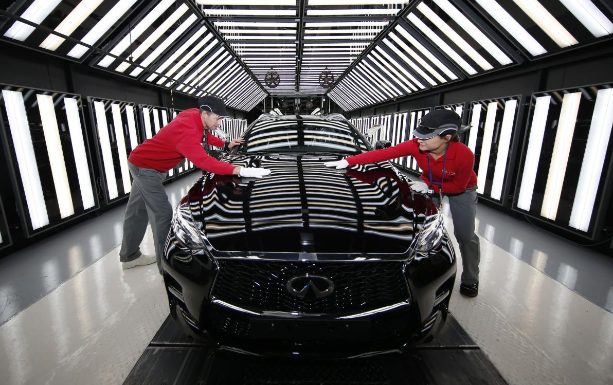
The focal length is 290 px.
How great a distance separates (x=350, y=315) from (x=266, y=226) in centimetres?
50

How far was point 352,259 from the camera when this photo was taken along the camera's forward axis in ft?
3.81

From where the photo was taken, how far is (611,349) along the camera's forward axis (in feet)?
5.51

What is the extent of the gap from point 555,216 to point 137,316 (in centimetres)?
444

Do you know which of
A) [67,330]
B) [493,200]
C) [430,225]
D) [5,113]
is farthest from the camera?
[493,200]

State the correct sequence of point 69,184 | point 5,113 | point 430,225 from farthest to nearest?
point 69,184
point 5,113
point 430,225

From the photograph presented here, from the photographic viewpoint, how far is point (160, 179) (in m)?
2.31

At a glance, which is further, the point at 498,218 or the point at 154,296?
the point at 498,218

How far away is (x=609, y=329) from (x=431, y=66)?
18.6ft

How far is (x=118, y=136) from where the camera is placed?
4.89 meters

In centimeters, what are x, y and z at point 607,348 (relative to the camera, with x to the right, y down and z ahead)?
(174, 90, 169)

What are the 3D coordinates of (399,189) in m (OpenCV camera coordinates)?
(0.53, -0.02, 1.68)

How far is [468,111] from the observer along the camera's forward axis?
545cm

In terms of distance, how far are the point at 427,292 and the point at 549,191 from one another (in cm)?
352

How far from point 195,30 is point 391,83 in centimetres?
568

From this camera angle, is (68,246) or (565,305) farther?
(68,246)

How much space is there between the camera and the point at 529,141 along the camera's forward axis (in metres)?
4.00

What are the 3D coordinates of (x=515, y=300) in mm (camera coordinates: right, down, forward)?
(1517, 787, 2118)

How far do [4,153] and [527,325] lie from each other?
4606 mm

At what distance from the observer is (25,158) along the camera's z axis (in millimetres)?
3085

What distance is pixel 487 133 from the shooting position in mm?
4870

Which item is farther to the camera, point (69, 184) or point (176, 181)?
point (176, 181)

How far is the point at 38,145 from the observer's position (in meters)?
3.25
